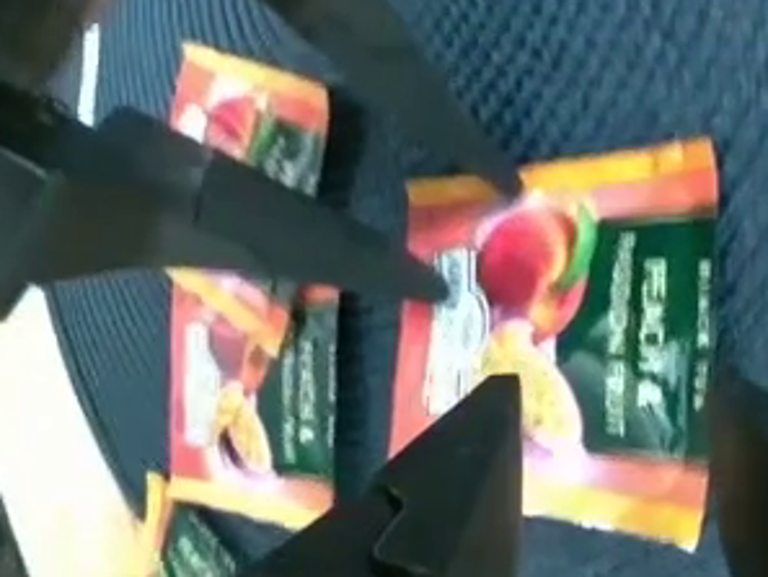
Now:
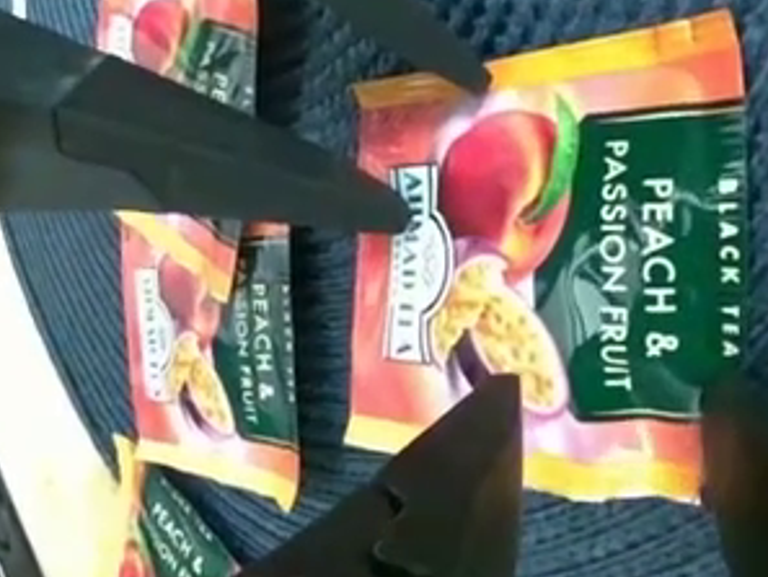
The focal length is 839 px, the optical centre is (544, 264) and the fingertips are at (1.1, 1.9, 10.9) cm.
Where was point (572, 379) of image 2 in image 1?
[584, 422]
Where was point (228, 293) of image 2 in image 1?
[277, 349]
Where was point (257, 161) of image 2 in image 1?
[336, 240]
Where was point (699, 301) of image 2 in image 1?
[679, 362]
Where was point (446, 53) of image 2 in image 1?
[488, 158]
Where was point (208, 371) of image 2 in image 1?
[250, 416]
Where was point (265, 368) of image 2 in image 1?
[306, 416]
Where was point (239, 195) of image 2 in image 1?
[321, 265]
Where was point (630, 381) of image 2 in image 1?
[624, 425]
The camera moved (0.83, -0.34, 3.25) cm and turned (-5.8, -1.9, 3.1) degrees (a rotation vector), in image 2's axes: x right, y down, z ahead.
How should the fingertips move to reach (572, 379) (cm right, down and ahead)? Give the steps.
In image 1: (584, 422)
Lens distortion: small
Without the rotation = (584, 422) rotated by (5.8, 1.9, -3.1) degrees = (617, 333)
Parallax in y = 333 - 379 = -46 px
Pixels from centre = 333 - 264 = 69 px
Depth = (focal length * move down - pixels from centre * move ahead) / parallax = (839 * (-0.34) - 69 * 3.25) / (-46) = (-285.26 - 224.25) / (-46) = -509.51 / (-46) = 11.1 cm
Right of the camera = (x - centre x) * depth / focal length = (572 - 544) * 11.1 / 839 = 0.4 cm
Down from the camera = (y - centre y) * depth / focal length = (379 - 264) * 11.1 / 839 = 1.5 cm
From the fingertips = (right, down, depth) - fingertips = (0.4, 1.5, 11.1) - (1.1, 1.9, 10.9) = (-0.7, -0.4, 0.2) cm
Would closing now pinch that exact spot? yes
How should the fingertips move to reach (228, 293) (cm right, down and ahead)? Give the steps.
In image 1: (277, 349)
Lens distortion: small
Without the rotation = (277, 349) rotated by (5.8, 1.9, -3.1) degrees = (311, 277)
Parallax in x = 311 - 228 = 83 px
Pixels from centre = 311 - 544 = -233 px
Depth = (focal length * move right - pixels from centre * move ahead) / parallax = (839 * 0.83 - (-233) * 3.25) / 83 = (696.37 - (-757.25)) / 83 = 1453.62 / 83 = 17.5 cm
Right of the camera = (x - centre x) * depth / focal length = (228 - 544) * 17.5 / 839 = -6.6 cm
Down from the camera = (y - centre y) * depth / focal length = (293 - 264) * 17.5 / 839 = 0.6 cm
From the fingertips = (right, down, depth) - fingertips = (-6.6, 0.6, 17.5) - (1.1, 1.9, 10.9) = (-7.7, -1.3, 6.6) cm
Would closing now pinch that exact spot? no
